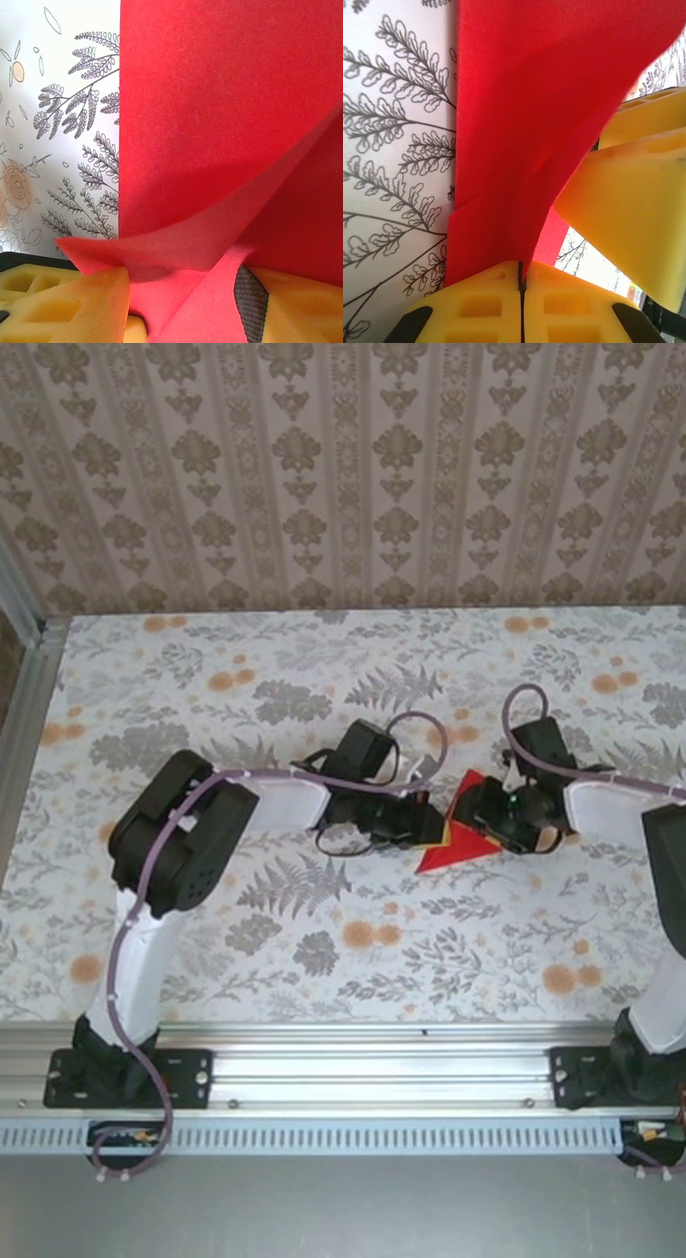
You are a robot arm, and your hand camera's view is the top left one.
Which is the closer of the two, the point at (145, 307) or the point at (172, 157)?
point at (172, 157)
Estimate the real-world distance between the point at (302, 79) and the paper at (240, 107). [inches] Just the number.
0.6
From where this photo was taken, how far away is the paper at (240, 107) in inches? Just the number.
2.8
